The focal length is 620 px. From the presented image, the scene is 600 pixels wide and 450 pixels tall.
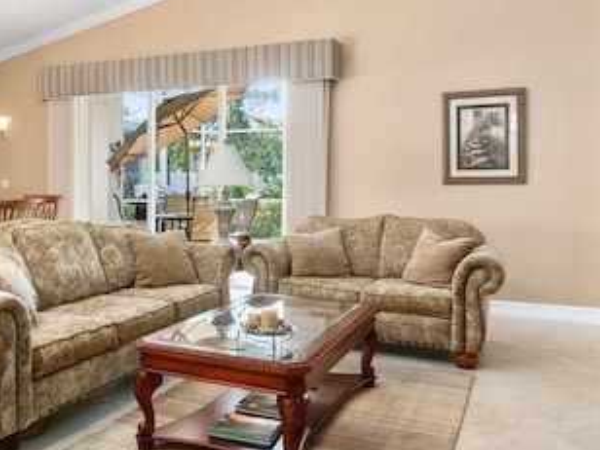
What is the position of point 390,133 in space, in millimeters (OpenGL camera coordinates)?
(788, 828, -5649)

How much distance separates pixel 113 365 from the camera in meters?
3.09

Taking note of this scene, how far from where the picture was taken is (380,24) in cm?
560

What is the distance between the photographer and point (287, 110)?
5840mm

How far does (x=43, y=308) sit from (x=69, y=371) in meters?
0.67

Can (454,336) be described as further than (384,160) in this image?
No

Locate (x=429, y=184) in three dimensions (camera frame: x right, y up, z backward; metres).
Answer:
(1.11, 0.37, -5.59)

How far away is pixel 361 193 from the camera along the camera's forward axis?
228 inches

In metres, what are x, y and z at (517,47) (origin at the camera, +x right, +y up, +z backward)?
(1.76, 1.47, -5.27)

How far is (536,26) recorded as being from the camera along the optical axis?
521 centimetres

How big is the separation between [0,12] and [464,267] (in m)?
5.15

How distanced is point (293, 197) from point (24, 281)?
126 inches

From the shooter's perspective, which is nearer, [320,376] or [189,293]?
[320,376]

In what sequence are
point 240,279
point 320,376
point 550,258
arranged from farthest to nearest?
point 240,279 → point 550,258 → point 320,376

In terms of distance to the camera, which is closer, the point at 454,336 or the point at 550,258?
the point at 454,336

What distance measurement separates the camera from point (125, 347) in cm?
317

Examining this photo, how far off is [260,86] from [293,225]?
146cm

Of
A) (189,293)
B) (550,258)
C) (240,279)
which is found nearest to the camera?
(189,293)

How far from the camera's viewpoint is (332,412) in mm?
3087

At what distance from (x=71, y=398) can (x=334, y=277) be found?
2.32 meters

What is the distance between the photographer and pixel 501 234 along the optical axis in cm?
545

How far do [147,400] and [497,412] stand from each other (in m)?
1.79

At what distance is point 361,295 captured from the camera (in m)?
4.26
